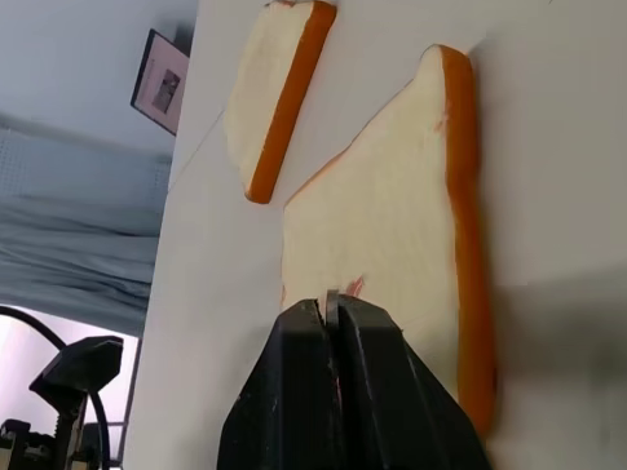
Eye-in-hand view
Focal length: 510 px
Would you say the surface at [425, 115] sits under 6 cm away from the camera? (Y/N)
N

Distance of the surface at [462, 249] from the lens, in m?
0.128

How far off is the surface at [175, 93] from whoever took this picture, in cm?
114.6

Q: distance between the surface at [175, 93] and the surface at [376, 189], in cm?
107.8

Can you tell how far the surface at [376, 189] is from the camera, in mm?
167

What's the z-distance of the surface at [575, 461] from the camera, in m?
0.095

